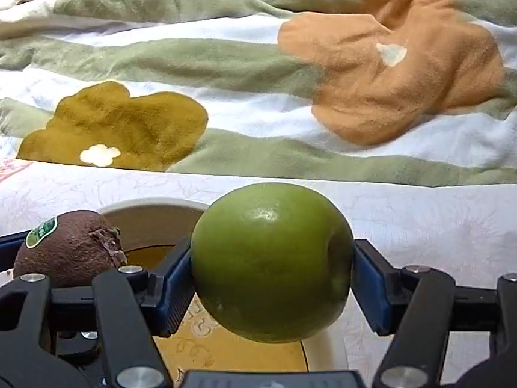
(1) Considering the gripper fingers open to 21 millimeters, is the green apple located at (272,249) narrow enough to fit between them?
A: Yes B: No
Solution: B
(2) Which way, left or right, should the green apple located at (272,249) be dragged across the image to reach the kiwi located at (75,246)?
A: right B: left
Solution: B
